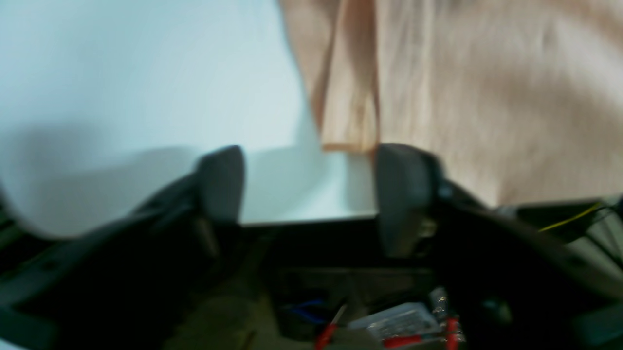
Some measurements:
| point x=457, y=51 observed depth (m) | 0.124 |
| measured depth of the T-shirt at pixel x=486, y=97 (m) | 0.128 |
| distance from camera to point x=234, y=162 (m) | 0.102 |
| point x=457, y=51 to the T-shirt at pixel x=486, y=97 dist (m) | 0.026 |
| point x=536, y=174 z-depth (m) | 0.137 |
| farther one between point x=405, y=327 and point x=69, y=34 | point x=405, y=327 |
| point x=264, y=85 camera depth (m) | 0.146 |
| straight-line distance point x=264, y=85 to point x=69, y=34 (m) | 0.130 |
